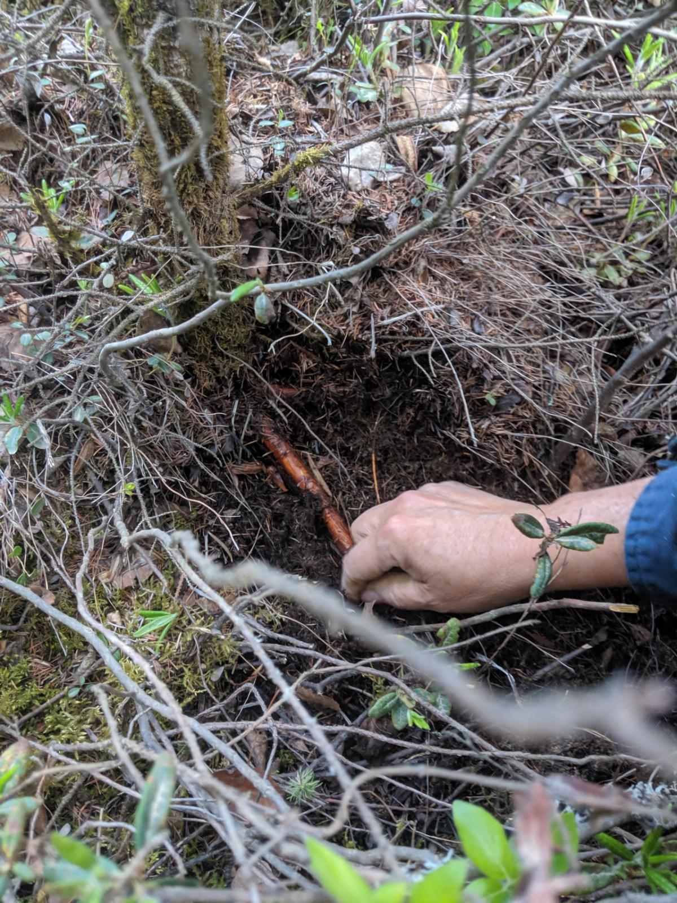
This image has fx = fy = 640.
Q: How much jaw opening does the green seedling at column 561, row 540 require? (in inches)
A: 1.9 inches
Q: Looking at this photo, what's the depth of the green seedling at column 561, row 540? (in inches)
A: 15.3 inches
